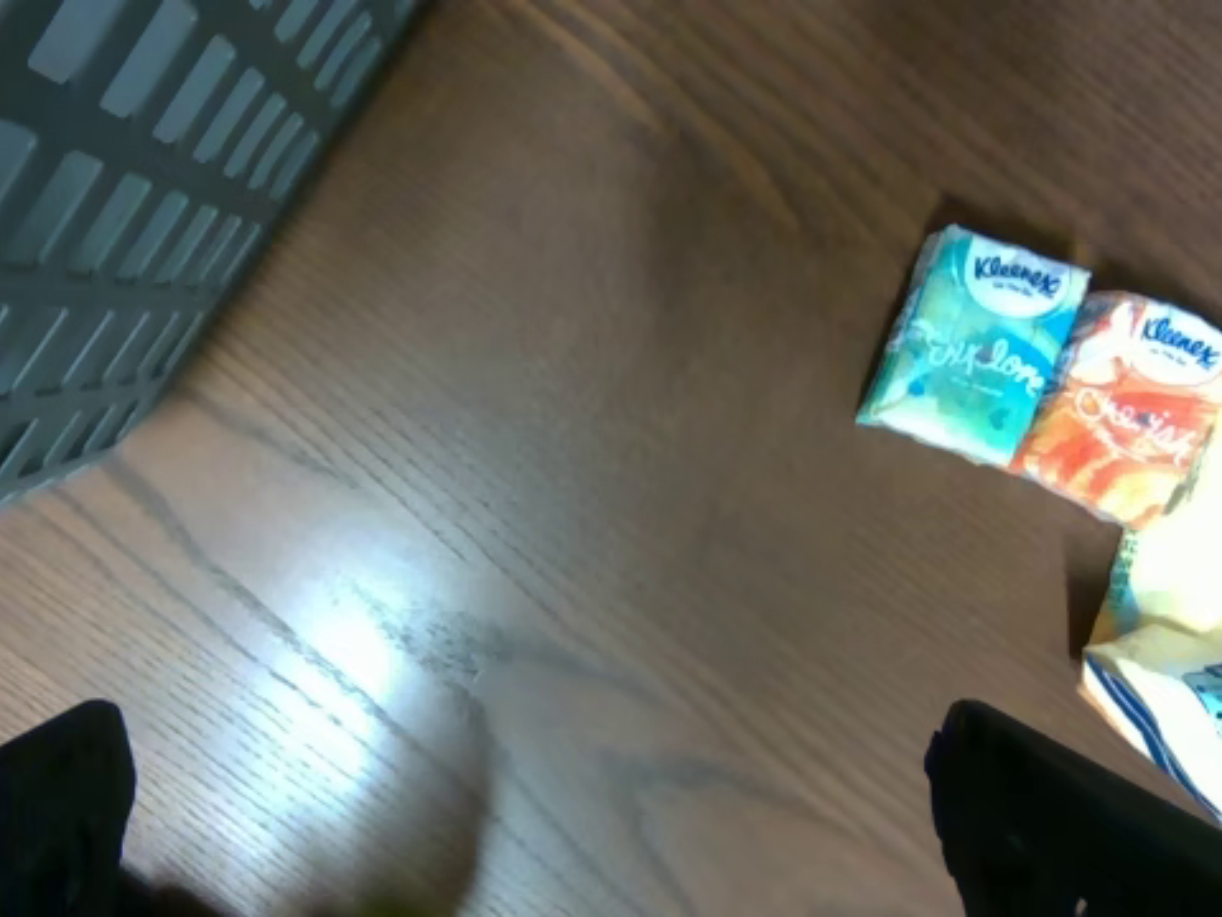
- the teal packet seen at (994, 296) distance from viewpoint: 28.4 cm
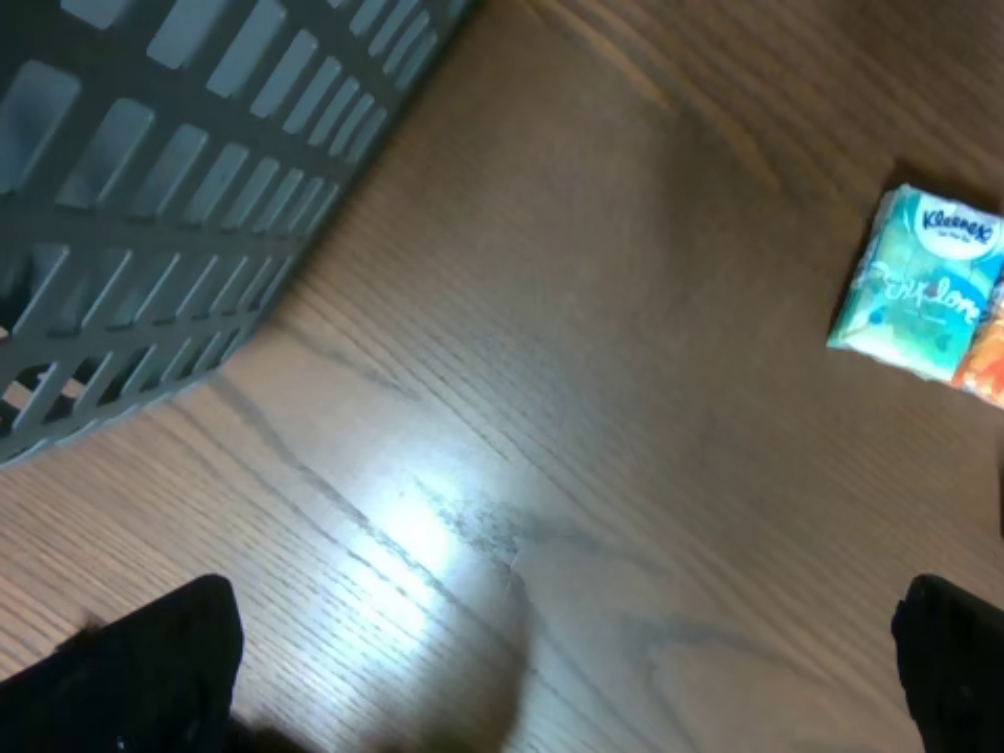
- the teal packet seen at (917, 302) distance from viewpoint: 28.8 cm
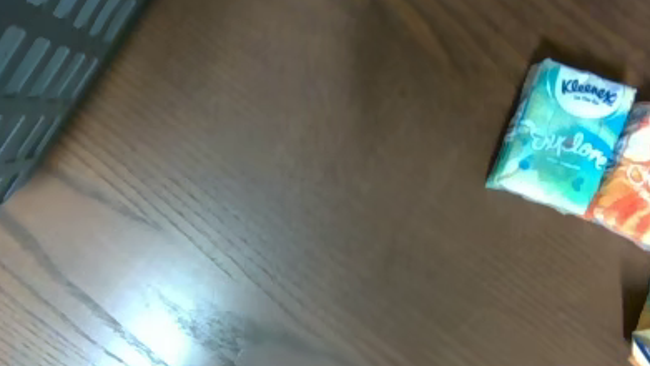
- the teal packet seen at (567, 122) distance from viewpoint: 28.7 cm
